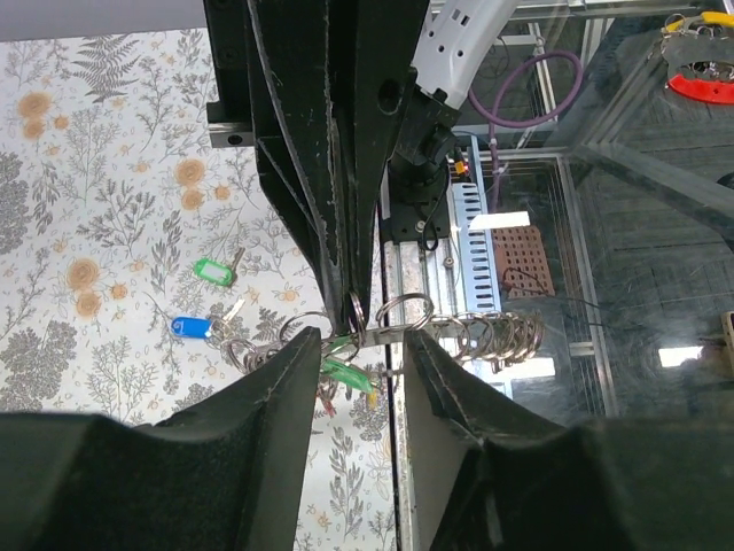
With the camera turning rightward, would whatever is at the centre of the current view leave the shot earlier or later than the green tag seen at (210, 270)? later
Annotating this image, I draw a line starting at the gripper and ending at the green tag seen at (210, 270). Does it head left or right? left
